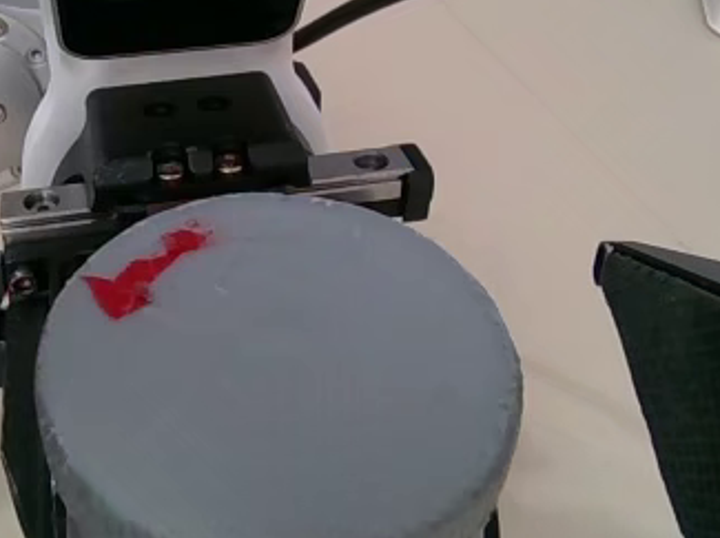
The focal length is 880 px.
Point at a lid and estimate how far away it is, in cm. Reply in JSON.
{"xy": [282, 384], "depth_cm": 7.8}
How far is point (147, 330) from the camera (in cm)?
8.4
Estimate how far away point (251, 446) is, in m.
0.074
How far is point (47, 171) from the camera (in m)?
0.168
